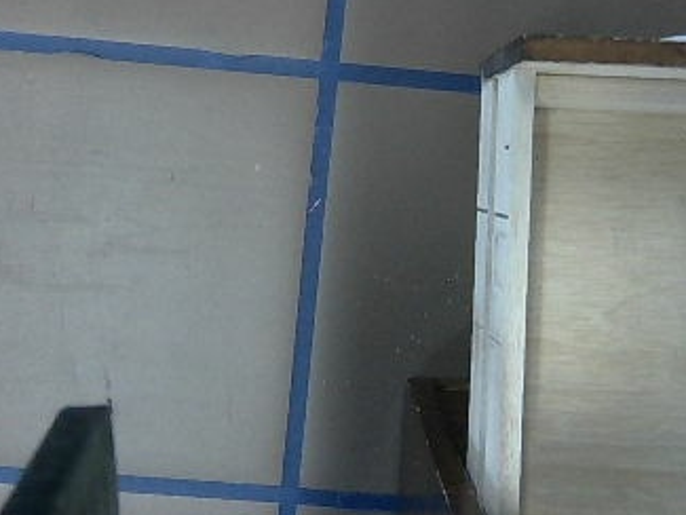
Out of the point at 463,83 and the point at 505,258, which one is the farther away? Use a full sentence.
Answer: Comparing the point at 463,83 with the point at 505,258, the object at greater depth is the point at 463,83.
i need the depth for the point at 26,429
Tell me briefly.
Answer: The point at 26,429 is at a depth of 54.7cm.
What depth would a depth sensor at the camera report for the point at 499,131? Use a full sentence.
Answer: The range from the camera to the point at 499,131 is 39.0cm.
In this image, is the point at 581,319 over 80cm away from the camera? Yes or no?
Answer: No.
distance from the point at 532,285 to the point at 676,159? Tell me briefly.
Answer: The point at 532,285 and the point at 676,159 are 8.2cm apart.
Kindly provide the distance between the point at 463,83 and the point at 505,258. Use a full sentence.
Answer: The actual distance between the point at 463,83 and the point at 505,258 is close to 16.1cm.
Determine whether the point at 532,285 is positioned at a distance of less than 20cm from the camera. Yes or no?
Answer: No.
what is distance between the point at 581,319 and the point at 26,429
Tell me briefly.
Answer: Straight-line distance, the point at 581,319 to the point at 26,429: 30.8cm.
